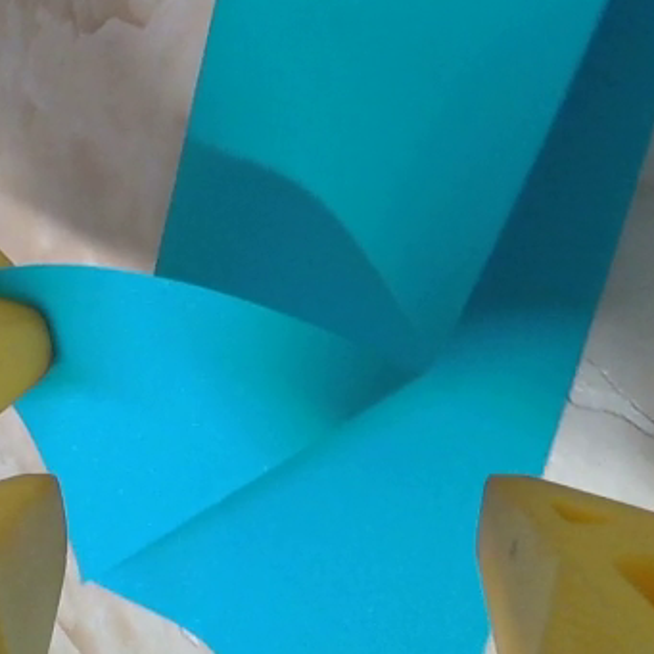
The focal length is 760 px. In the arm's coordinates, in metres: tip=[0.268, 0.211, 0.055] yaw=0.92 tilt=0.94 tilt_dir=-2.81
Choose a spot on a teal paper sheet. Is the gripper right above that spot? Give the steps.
Teal paper sheet: pixel (373, 445)
Where the gripper would land: (471, 450)
Offset right in the image ≈ -0.020 m
Offset up in the image ≈ -0.002 m
Image right, in the arm's axes = (cos(yaw), sin(yaw)) = (cos(0.92), sin(0.92)) = (0.606, 0.796)
Image up, in the arm's axes = (-sin(yaw), cos(yaw)) = (-0.796, 0.606)
Move = offset right × image right + offset up × image up = -0.020 × (0.606, 0.796) + (-0.002) × (-0.796, 0.606) = (-0.011, -0.017) m
New position = tip + move = (0.268, 0.211) + (-0.011, -0.017) = (0.257, 0.194) m
Distance to move = √((-0.011)² + (-0.017)²) = 0.02025 m
Lined up (within 0.02 m)? 0.02025 ≥ 0.02, so no
